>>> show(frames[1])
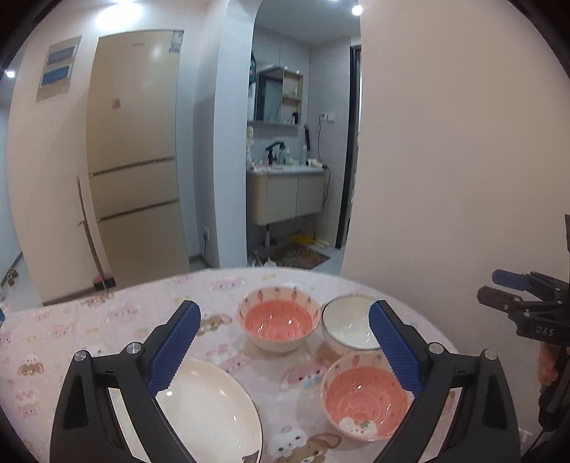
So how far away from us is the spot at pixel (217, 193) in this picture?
1348 millimetres
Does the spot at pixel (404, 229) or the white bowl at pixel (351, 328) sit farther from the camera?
the spot at pixel (404, 229)
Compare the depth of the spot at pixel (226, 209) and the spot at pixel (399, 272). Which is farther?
the spot at pixel (226, 209)
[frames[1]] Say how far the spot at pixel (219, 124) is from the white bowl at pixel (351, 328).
1313 millimetres
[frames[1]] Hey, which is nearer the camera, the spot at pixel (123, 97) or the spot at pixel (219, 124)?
the spot at pixel (123, 97)
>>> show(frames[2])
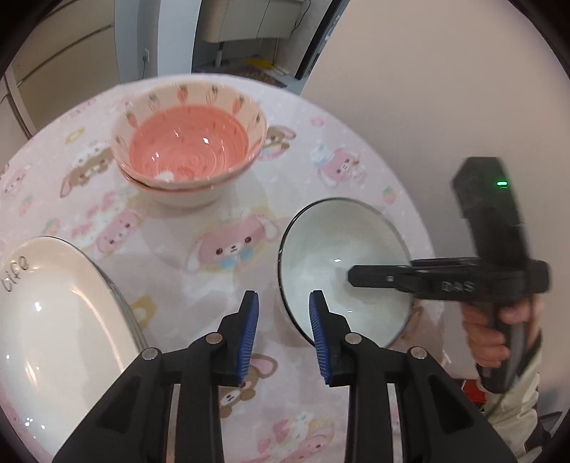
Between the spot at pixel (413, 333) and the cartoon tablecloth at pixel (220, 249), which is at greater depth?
the spot at pixel (413, 333)
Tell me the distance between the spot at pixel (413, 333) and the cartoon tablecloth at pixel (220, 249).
234 millimetres
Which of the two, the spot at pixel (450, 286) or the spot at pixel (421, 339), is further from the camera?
the spot at pixel (421, 339)
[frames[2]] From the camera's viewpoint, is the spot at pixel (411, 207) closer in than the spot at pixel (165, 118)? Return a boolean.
false
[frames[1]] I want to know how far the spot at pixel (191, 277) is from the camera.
464 millimetres
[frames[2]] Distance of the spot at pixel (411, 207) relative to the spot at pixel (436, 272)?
212 millimetres
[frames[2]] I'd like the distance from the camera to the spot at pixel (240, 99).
164 millimetres
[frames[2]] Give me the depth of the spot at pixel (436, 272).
111 millimetres
